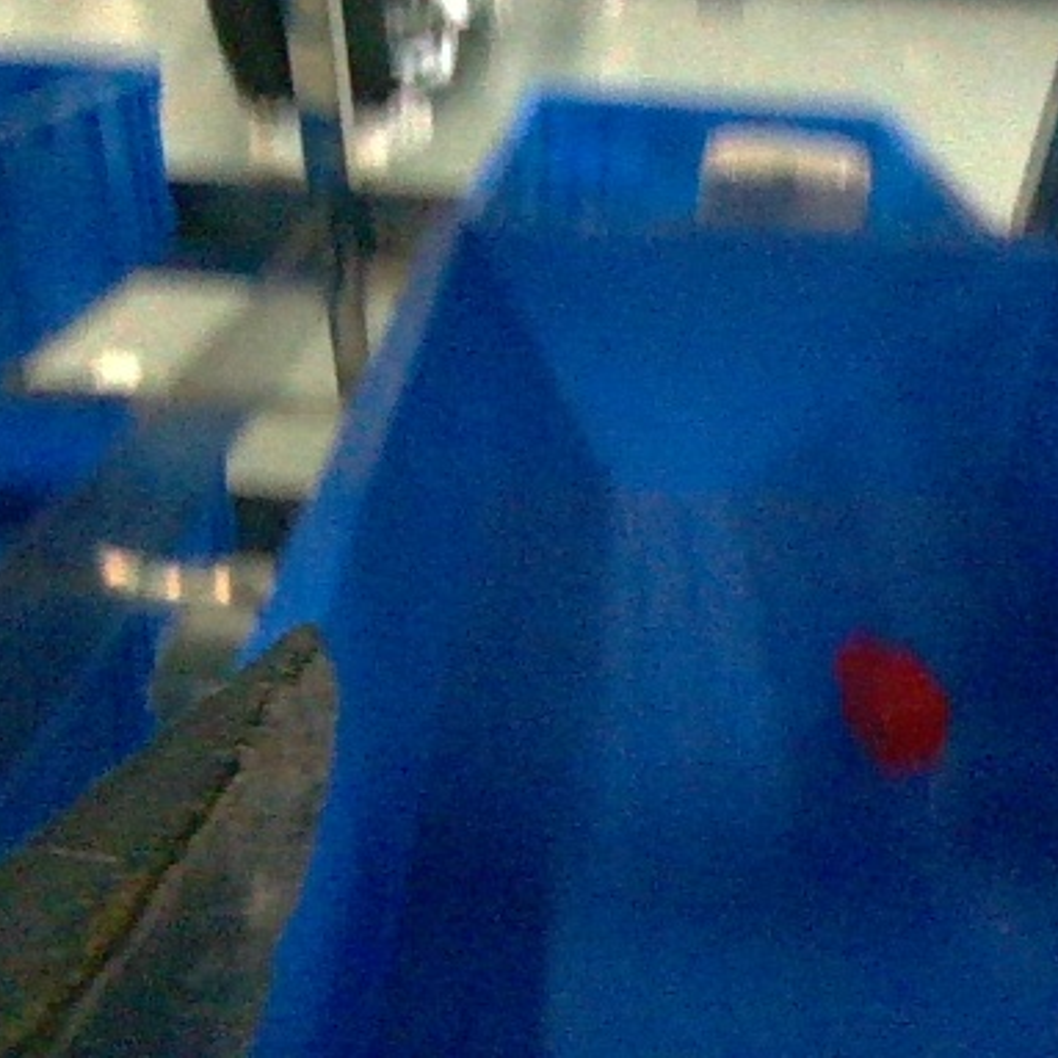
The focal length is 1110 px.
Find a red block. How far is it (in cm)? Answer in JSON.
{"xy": [888, 703], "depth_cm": 48.7}
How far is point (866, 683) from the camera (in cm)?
50.1
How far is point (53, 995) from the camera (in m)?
0.061
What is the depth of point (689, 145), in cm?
101.3
